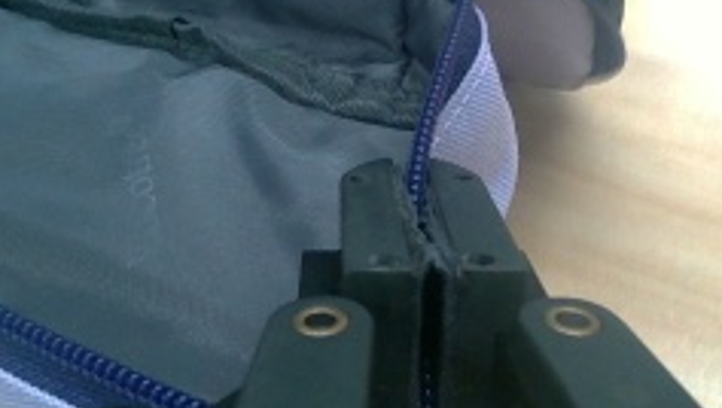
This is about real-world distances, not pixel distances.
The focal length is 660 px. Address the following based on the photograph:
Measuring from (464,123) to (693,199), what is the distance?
10.4 centimetres

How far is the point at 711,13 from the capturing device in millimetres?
242

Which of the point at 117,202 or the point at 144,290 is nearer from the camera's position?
the point at 144,290

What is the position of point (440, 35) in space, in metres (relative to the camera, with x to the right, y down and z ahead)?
(0.021, -0.044, 0.172)

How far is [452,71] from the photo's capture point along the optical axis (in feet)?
0.418

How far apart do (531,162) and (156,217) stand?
0.119 meters

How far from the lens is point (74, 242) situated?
150mm

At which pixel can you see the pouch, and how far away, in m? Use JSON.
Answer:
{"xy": [86, 144], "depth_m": 0.170}

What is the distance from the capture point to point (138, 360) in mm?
121

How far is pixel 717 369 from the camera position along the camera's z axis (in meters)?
0.166

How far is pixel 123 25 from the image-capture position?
19.8 cm

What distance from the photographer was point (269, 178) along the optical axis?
6.27 inches

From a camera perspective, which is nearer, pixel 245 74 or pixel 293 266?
pixel 293 266

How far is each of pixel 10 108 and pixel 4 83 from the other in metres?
0.011

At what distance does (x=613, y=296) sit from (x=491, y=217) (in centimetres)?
10.9

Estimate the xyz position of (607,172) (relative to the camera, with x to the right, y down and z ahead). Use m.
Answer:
(0.076, -0.010, 0.206)

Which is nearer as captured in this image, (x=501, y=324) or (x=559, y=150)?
(x=501, y=324)

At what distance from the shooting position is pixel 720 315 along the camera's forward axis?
17.4 cm
